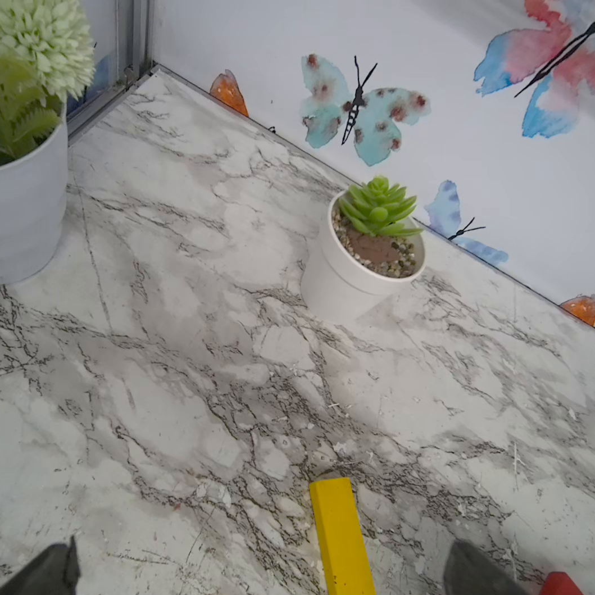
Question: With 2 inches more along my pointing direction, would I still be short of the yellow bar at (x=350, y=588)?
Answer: Yep

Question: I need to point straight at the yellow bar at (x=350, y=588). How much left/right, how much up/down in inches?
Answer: 2.6 to the right, 6.7 down

